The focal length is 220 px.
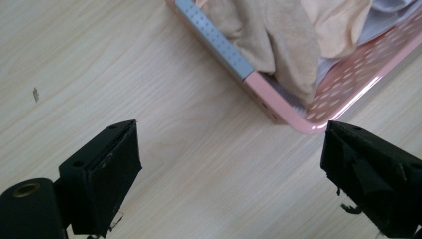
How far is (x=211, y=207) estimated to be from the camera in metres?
0.23

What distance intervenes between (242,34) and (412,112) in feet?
0.71

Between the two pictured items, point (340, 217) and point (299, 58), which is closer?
point (299, 58)

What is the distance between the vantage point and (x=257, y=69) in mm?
171

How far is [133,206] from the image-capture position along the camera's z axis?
0.754ft

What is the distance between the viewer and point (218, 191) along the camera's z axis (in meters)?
0.23

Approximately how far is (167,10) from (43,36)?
0.474ft

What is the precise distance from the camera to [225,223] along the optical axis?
22.9 centimetres

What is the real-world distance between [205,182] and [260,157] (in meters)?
0.07

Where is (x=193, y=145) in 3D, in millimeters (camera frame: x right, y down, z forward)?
(-19, 27, 235)

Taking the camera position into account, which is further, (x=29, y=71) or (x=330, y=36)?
(x=29, y=71)

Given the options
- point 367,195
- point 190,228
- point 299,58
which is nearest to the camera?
point 367,195

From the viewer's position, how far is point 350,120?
23.9 cm

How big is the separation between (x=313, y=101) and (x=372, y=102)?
8.4 centimetres

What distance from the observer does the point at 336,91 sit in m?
0.19

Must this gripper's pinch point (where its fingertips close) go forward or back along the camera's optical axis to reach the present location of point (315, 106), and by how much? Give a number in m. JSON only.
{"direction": "forward", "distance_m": 0.079}

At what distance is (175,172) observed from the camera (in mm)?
233

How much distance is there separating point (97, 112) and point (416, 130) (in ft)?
1.17

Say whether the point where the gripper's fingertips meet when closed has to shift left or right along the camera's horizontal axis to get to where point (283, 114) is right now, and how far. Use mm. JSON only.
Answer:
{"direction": "right", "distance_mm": 42}

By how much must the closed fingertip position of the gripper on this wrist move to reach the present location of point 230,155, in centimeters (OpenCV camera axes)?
(1.1, 3.2, 12.1)

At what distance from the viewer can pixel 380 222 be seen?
0.215ft

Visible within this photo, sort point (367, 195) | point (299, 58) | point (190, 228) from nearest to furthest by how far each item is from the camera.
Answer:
point (367, 195) → point (299, 58) → point (190, 228)

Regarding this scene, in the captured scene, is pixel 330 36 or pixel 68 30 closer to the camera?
pixel 330 36

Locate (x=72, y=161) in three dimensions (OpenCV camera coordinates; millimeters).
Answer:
(-40, 12, 62)

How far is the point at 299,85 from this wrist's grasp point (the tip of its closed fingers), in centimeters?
12.1

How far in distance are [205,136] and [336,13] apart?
0.611 ft

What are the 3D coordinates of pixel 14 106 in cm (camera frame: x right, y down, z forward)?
(-21.8, -1.4, 23.7)
